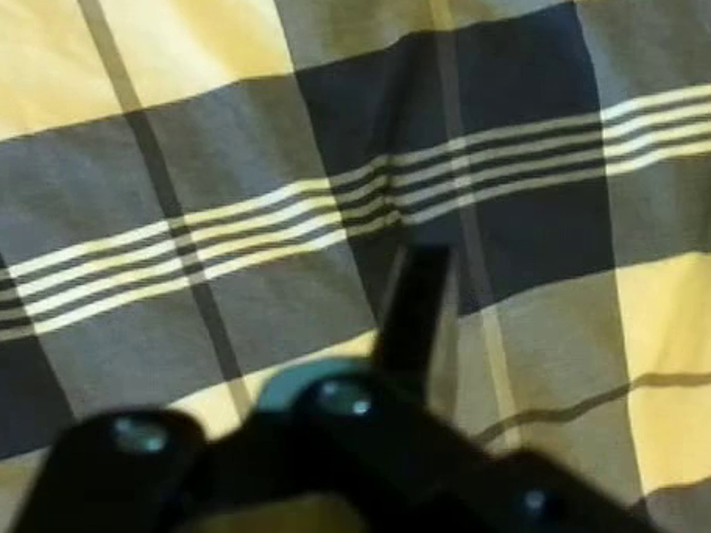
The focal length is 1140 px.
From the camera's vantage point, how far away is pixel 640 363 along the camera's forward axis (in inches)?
25.93

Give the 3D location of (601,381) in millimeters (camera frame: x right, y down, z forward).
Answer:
(143, 67, 659)

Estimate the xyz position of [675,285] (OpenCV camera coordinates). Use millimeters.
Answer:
(183, 12, 639)

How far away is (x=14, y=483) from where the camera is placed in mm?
629

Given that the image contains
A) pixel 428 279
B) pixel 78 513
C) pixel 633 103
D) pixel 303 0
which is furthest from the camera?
pixel 633 103

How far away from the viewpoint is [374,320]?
0.629 m

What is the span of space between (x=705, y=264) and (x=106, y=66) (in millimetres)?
338

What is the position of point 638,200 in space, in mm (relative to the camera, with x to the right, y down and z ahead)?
(155, -36, 613)

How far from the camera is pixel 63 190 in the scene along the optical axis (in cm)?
56.8

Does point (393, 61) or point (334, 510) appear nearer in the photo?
point (334, 510)

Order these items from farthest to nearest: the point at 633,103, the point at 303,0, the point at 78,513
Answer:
the point at 633,103 → the point at 303,0 → the point at 78,513

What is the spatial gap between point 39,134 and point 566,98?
255mm

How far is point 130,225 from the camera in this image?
0.582m

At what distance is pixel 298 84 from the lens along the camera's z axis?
1.837ft

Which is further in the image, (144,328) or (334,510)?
(144,328)

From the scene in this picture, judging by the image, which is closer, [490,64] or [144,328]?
[490,64]

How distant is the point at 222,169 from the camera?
57.4 centimetres

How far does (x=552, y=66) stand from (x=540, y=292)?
0.427ft

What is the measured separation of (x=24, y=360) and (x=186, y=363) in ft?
0.252

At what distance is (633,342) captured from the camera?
652 millimetres

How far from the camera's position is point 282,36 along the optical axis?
21.58 inches

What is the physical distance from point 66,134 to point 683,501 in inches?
16.68

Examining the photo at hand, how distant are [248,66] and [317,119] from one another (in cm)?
4.2
